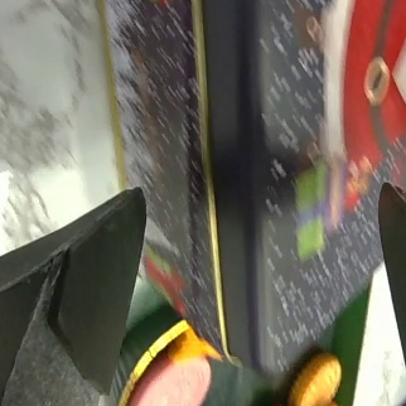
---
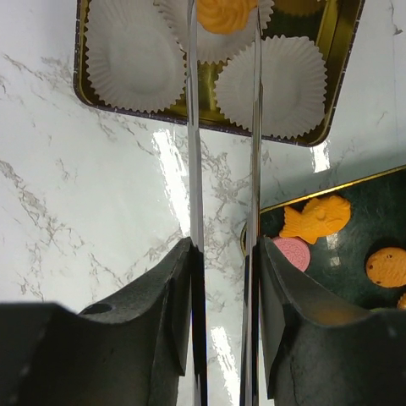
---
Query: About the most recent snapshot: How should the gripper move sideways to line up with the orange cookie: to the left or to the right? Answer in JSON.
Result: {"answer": "right"}
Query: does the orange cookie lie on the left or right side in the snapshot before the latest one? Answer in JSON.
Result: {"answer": "right"}
